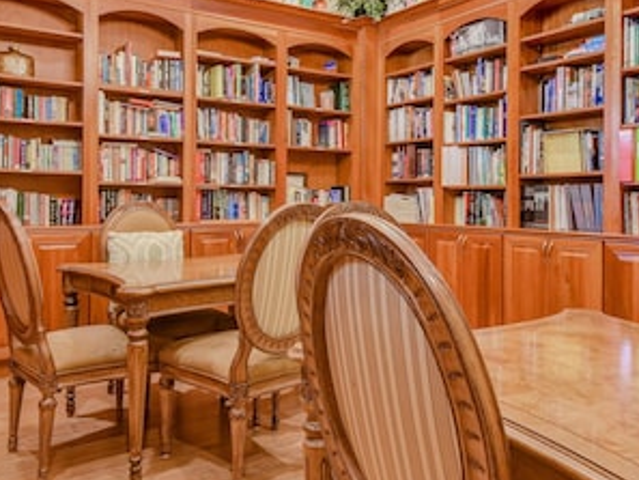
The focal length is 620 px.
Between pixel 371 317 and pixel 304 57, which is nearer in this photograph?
pixel 371 317

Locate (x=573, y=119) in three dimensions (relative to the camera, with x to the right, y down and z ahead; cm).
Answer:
(157, -75, 372)

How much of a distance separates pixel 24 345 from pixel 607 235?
2822 mm

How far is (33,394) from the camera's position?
3.38m

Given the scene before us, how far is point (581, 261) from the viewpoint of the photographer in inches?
133

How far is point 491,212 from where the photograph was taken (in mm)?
4089

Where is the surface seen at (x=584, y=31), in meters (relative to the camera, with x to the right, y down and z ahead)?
(1.55, -1.23, 3.47)

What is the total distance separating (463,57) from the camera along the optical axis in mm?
4119

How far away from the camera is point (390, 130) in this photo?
16.0 ft

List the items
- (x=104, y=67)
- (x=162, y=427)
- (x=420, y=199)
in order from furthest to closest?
(x=420, y=199)
(x=104, y=67)
(x=162, y=427)

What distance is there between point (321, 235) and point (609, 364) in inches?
30.3

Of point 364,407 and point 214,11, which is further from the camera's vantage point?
point 214,11

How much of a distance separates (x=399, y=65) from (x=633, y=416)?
4295 millimetres

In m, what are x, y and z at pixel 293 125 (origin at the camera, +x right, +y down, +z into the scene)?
(-0.20, -0.91, 4.80)

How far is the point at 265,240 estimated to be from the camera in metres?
2.11

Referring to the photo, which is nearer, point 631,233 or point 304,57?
point 631,233

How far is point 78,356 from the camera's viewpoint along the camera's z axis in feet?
7.64

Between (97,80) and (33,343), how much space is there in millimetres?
2088

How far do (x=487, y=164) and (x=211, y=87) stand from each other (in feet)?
6.56

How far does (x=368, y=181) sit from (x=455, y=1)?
155 centimetres

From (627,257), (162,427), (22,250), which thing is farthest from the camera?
(627,257)

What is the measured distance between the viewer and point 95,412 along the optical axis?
3.10 metres

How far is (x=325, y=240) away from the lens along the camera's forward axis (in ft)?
2.76
